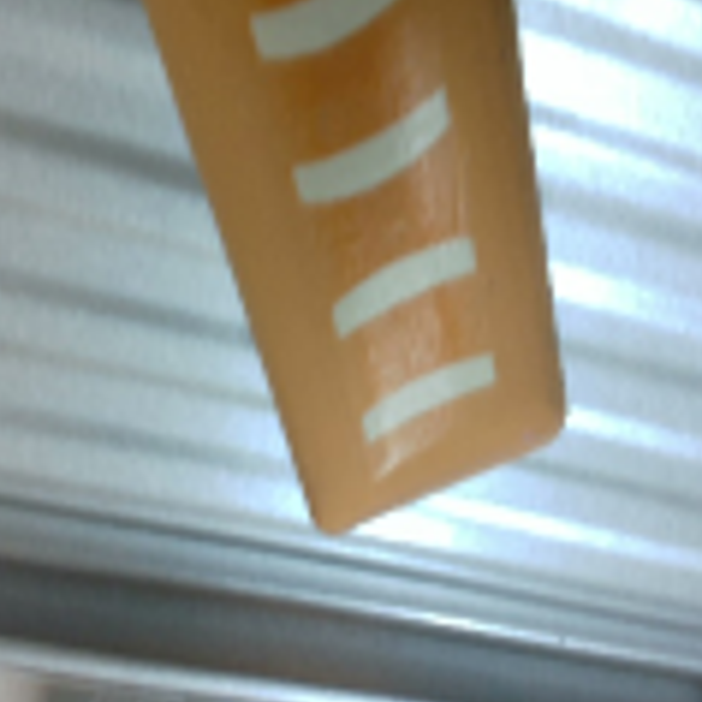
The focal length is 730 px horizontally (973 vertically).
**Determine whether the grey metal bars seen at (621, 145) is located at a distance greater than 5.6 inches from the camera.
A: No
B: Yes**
B: Yes

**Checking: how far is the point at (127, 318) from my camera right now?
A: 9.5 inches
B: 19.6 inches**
A: 9.5 inches

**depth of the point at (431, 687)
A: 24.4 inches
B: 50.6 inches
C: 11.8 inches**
C: 11.8 inches

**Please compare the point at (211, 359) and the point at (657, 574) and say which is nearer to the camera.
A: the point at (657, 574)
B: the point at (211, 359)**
B: the point at (211, 359)

